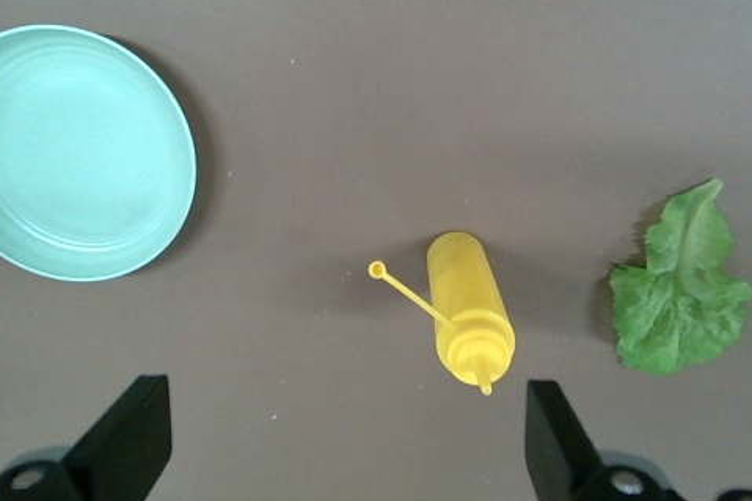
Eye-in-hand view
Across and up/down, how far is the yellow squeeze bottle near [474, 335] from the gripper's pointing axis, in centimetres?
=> It's 6.0 cm right and 5.7 cm down in the gripper's frame.
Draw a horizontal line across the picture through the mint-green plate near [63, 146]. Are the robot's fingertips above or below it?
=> In the picture, the robot's fingertips are below the mint-green plate near [63, 146].
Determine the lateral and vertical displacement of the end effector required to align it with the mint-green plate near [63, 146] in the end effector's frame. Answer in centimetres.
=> Aligning the claw with the mint-green plate near [63, 146] in the tool frame takes 24.5 cm left and 4.3 cm up.
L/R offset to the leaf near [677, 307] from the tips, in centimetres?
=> Best guess: 25.0 cm right.
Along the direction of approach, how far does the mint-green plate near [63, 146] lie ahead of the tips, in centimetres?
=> 32.0 cm ahead.
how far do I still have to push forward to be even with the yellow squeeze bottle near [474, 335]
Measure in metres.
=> Looks like 0.183 m.
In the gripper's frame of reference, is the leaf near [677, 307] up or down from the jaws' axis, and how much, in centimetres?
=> The TCP, moving up or down in the gripper's own frame to center on the leaf near [677, 307], needs to go 9.1 cm down.
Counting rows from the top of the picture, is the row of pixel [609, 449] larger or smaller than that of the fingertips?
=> The row number is larger for pixel [609, 449].
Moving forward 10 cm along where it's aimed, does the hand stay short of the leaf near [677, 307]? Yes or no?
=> yes
